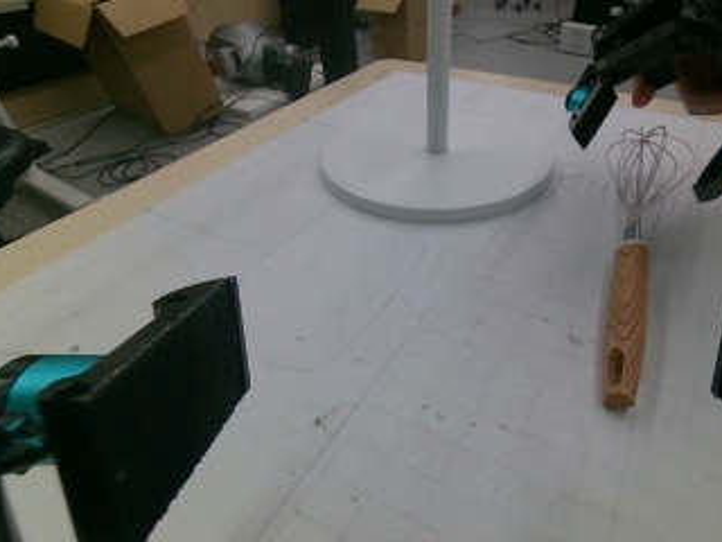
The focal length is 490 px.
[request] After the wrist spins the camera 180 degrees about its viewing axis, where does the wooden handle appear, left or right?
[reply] left
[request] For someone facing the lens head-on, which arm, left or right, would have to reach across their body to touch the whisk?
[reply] right
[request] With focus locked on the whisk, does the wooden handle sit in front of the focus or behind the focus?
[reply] in front of the focus
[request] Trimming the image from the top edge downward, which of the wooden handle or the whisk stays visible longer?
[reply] the wooden handle
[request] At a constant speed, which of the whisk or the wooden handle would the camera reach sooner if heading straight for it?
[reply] the wooden handle
